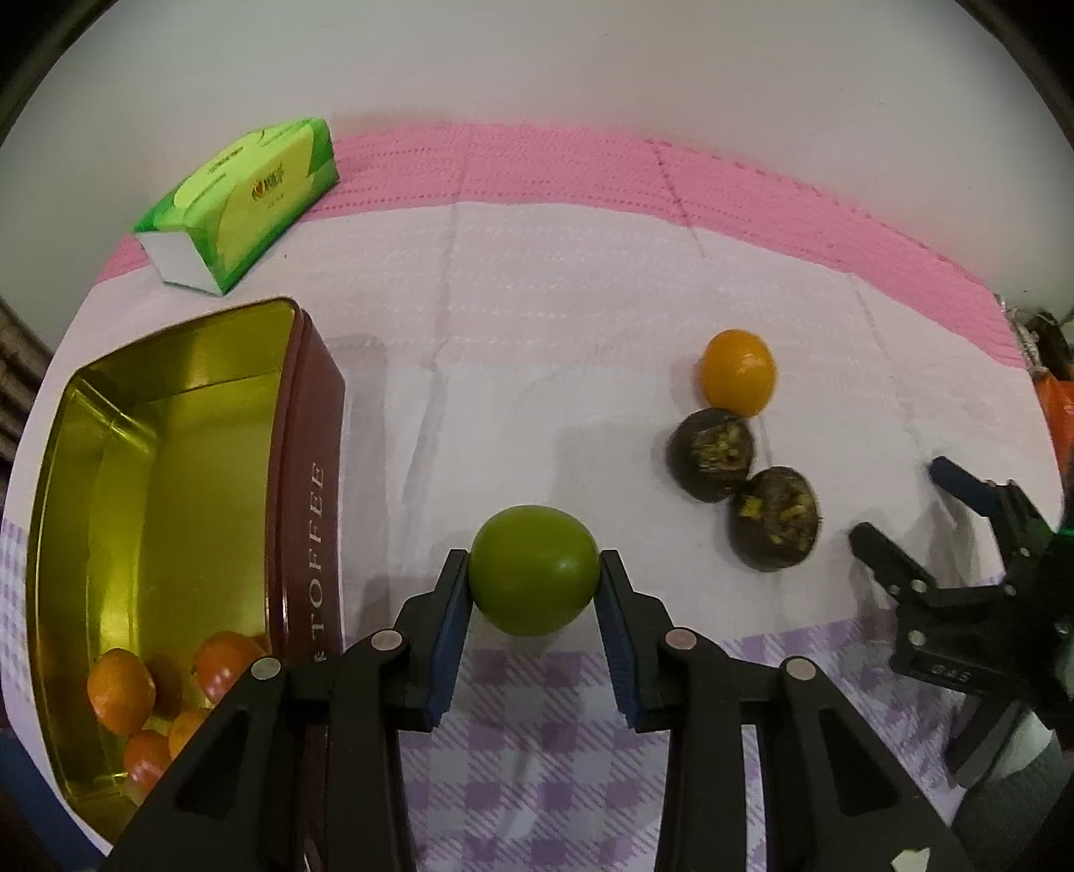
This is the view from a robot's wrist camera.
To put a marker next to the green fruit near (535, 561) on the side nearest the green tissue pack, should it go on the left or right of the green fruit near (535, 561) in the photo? left
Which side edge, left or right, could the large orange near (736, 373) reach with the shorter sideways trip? right
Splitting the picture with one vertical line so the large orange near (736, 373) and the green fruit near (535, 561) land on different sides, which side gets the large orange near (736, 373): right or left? right
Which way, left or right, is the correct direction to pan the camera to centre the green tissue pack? left
